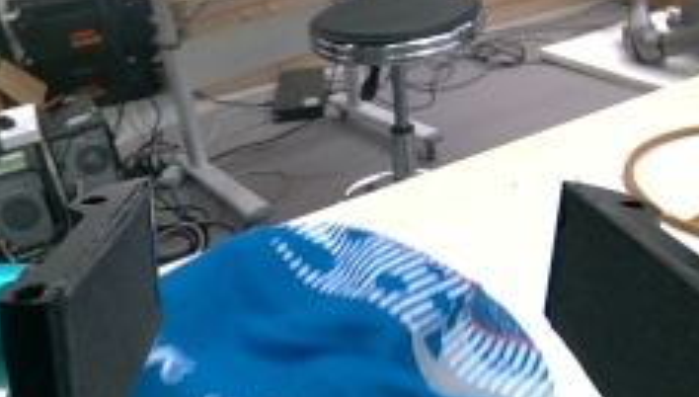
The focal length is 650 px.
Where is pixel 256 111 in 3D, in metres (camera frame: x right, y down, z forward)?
(-0.353, -0.327, 2.389)

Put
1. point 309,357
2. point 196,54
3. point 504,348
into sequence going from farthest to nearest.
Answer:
point 196,54 > point 504,348 > point 309,357

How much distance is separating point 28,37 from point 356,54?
1889 mm

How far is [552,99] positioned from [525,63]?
36.9 cm

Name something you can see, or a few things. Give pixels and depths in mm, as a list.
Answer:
- cap (333, 386): 174 mm

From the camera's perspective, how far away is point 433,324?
0.711 ft

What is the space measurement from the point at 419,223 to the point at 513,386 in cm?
21.0

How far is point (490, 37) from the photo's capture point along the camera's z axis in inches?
111.34

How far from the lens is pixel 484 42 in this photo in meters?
2.753

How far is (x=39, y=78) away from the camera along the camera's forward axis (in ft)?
8.228

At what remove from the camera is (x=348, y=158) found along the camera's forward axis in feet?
6.393

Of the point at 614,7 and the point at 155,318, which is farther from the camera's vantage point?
the point at 614,7

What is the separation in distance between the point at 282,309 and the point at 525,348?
3.61 inches

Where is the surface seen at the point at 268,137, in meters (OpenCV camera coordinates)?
(-0.278, -0.205, 2.157)

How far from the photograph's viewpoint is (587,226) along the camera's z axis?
102 millimetres

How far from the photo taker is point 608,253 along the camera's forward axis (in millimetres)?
95

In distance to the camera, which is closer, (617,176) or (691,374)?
(691,374)

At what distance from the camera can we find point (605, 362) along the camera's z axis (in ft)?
0.316
